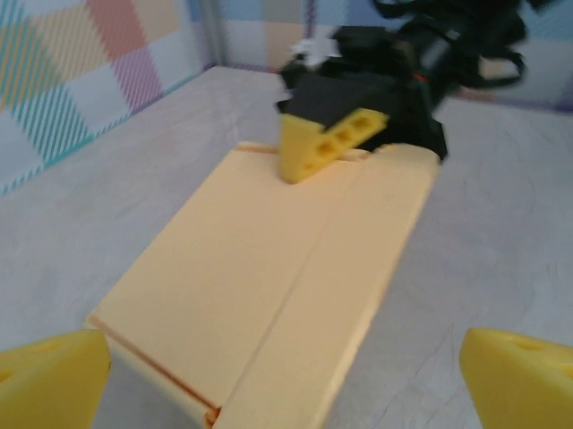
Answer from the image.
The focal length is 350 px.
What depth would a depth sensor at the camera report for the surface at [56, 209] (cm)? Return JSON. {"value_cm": 42.5}
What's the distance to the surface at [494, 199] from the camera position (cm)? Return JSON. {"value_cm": 37.1}
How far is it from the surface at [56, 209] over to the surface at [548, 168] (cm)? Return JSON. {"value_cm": 58.4}
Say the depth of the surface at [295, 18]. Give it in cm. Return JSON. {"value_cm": 66.1}
